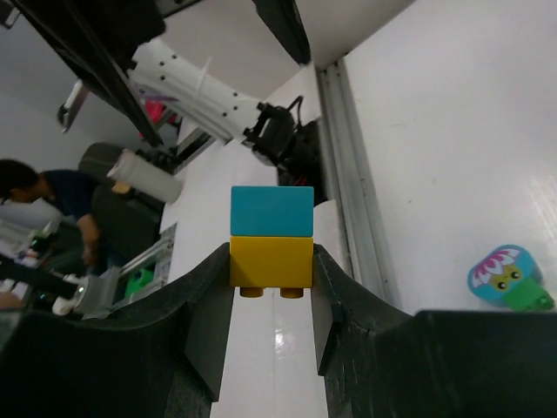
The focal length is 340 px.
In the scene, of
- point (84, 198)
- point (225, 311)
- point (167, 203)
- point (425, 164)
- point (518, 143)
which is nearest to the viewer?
point (225, 311)

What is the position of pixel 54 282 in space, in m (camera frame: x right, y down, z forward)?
(-0.625, 0.205, 0.911)

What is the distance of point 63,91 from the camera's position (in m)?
2.408

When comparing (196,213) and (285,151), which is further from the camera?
(196,213)

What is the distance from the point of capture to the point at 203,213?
2.846 ft

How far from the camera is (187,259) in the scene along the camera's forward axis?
0.824 metres

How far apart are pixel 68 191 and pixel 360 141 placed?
1763 mm

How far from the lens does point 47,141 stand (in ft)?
8.437

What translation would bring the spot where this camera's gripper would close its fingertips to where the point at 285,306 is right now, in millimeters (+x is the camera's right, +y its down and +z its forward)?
(6, 140, 391)

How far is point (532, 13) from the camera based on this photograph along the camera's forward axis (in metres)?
0.454

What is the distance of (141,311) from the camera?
75 mm

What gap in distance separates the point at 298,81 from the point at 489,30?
0.410 m

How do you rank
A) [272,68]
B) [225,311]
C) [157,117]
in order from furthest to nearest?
[157,117] > [272,68] > [225,311]

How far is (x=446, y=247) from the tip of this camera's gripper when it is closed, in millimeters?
322

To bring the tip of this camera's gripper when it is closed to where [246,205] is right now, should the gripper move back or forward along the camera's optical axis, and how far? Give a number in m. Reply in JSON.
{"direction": "back", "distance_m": 0.020}

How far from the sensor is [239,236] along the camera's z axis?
12.9 centimetres

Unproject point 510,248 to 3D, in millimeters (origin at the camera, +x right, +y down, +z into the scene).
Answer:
(217, 41, 327)

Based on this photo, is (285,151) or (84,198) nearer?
(285,151)

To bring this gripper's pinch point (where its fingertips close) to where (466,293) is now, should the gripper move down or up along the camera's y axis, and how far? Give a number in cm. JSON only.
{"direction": "down", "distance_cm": 7.5}

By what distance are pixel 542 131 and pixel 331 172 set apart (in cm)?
30.2

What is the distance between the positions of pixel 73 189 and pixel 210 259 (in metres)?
2.020

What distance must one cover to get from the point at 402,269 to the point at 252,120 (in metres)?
0.308

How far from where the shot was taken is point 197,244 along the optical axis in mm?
821

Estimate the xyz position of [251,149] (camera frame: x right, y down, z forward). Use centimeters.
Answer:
(-5.5, -9.2, 55.3)

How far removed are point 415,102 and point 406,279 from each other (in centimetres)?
28.3

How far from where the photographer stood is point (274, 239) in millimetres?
128

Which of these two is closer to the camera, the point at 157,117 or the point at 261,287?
the point at 261,287
